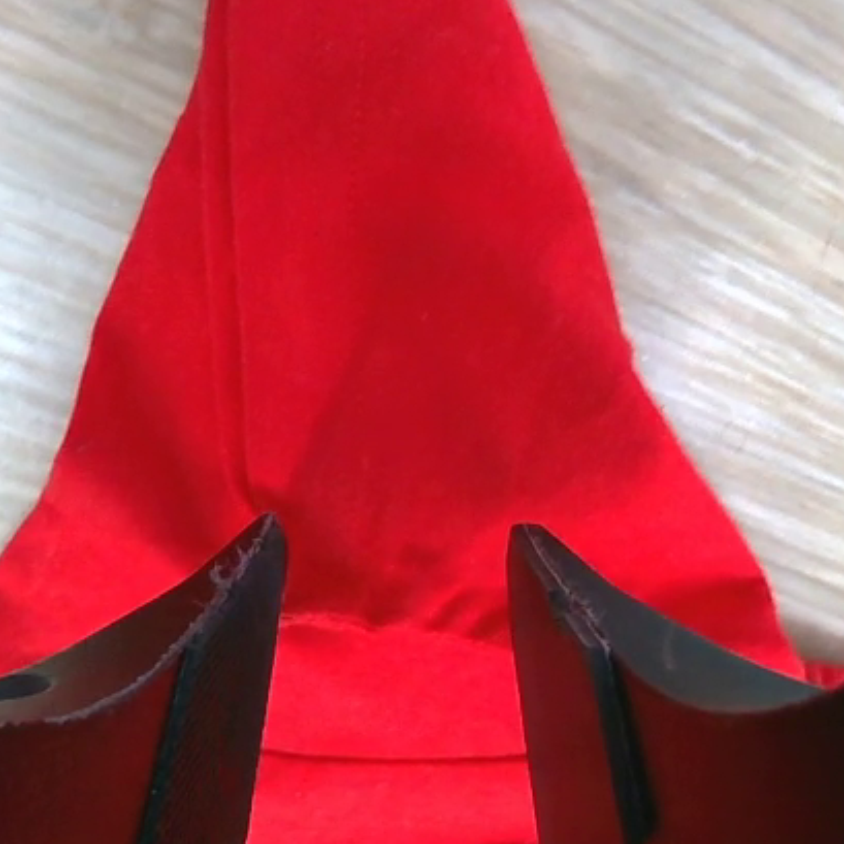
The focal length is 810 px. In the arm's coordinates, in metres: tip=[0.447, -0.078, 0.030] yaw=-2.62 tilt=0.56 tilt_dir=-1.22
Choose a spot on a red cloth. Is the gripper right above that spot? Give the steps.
Red cloth: pixel (360, 339)
Going straight down, the gripper lands at: (393, 510)
Offset right in the picture ≈ -0.006 m
Offset up in the picture ≈ 0.036 m
Picture right, in the arm's axes = (cos(yaw), sin(yaw)) = (cos(-2.62), sin(-2.62)) = (-0.867, -0.498)
Picture up, in the arm's axes = (-sin(yaw), cos(yaw)) = (0.498, -0.867)
Move = offset right × picture right + offset up × picture up = -0.006 × (-0.867, -0.498) + 0.036 × (0.498, -0.867) = (0.023, -0.028) m
Target = tip + move = (0.447, -0.078) + (0.023, -0.028) = (0.470, -0.106) m
Length of the move = √(0.023² + (-0.028)²) = 0.036 m
Lined up (within 0.02 m)? 0.036 ≥ 0.02, so no
